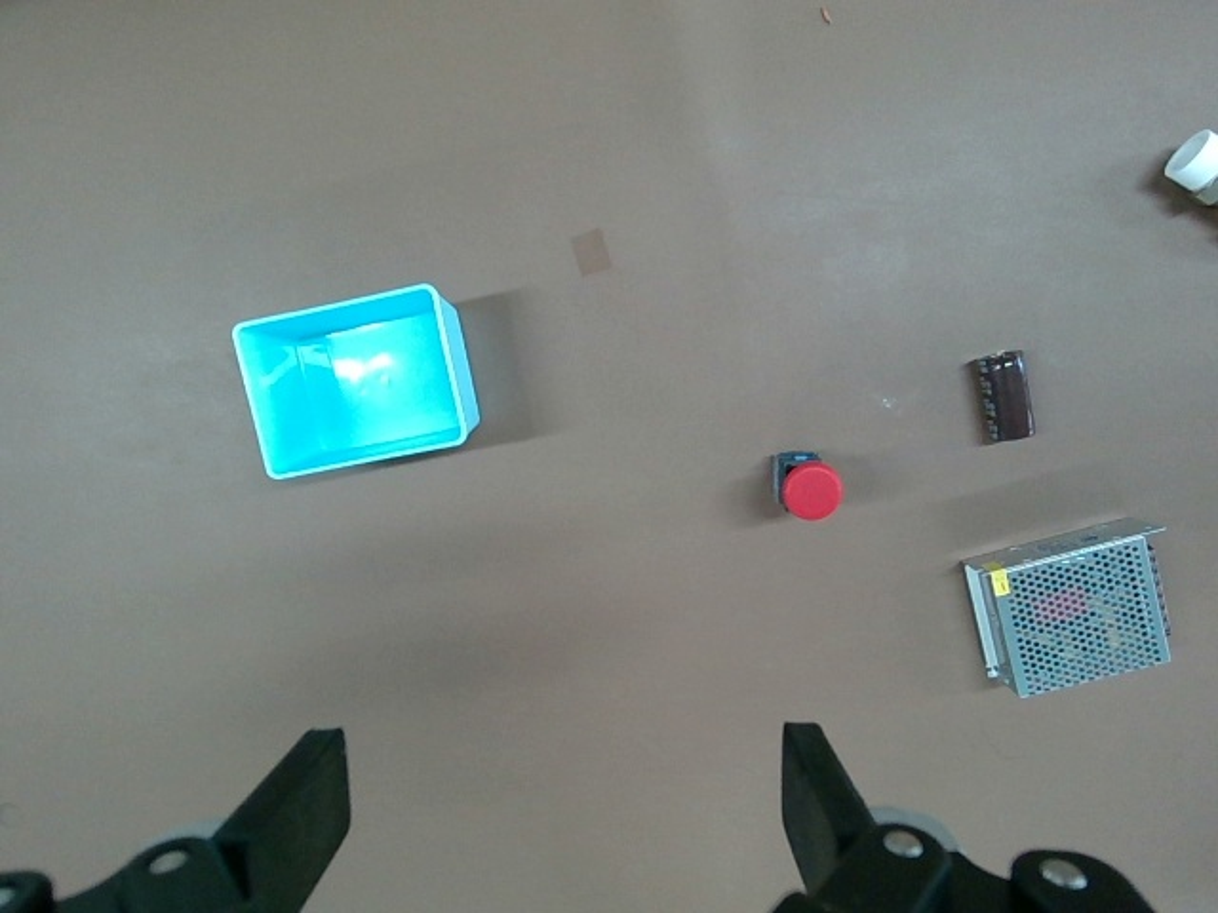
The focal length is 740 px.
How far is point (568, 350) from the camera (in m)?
0.55
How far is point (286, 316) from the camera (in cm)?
49.2
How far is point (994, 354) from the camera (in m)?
0.54
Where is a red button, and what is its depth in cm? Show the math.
Location: (813, 489)
Opposite edges: (783, 491), (842, 491)
Apparent size = 842 - 783 = 59 px
Real size ~ 3.8 cm
Depth = focal length * real size / apparent size = 740 * 3.8 / 59 = 47.7 cm
